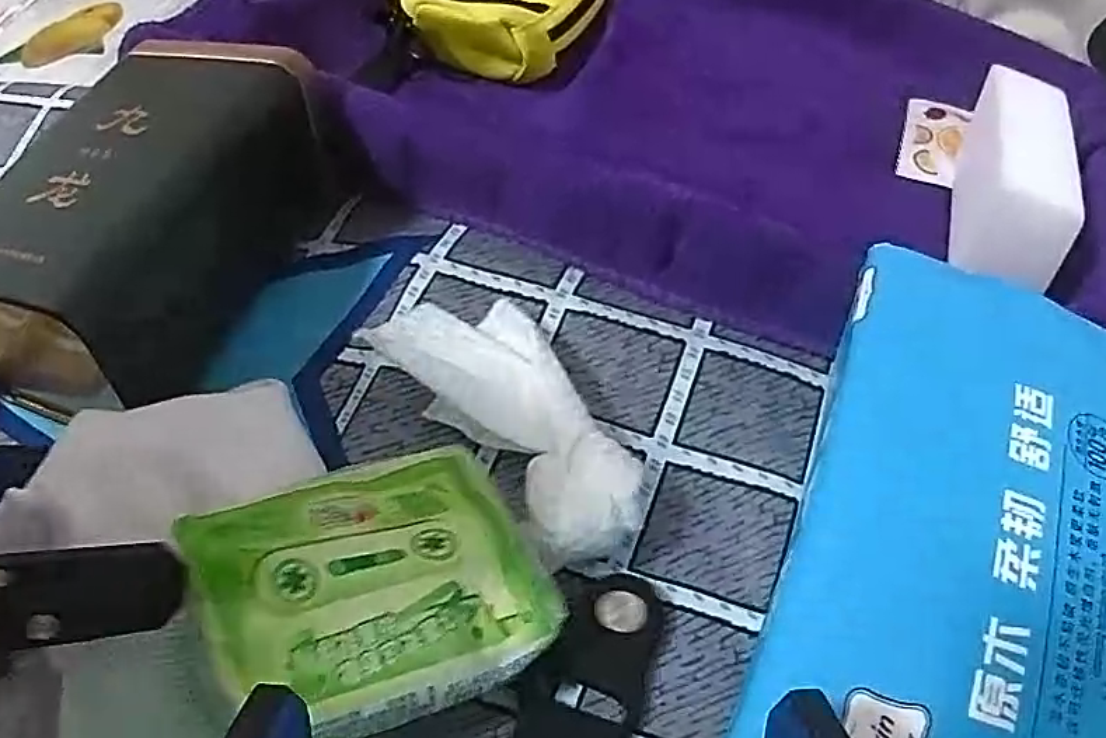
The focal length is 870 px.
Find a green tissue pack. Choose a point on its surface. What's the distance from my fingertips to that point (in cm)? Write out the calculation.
Where the fingertips would meet: pixel (545, 718), depth: about 12.9 cm
Green tissue pack: pixel (391, 592), depth: about 18.1 cm
Forward = object depth - fingertip depth = 18.1 - 12.9 = 5.2 cm
Right of the fingertips: about -3.2 cm
Down from the fingertips: about -1.3 cm
Distance = sqrt(forward^2 + right^2 + down^2) = sqrt(5.2^2 + (-3.2)^2 + (-1.3)^2) = 6.2 cm
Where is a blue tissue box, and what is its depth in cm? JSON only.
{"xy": [976, 592], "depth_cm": 14.3}
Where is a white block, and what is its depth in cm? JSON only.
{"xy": [1014, 206], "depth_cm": 21.7}
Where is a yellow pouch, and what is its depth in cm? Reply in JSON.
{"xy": [501, 3], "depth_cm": 31.0}
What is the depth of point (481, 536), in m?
0.20
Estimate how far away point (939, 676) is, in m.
0.14
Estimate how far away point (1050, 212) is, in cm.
21.1
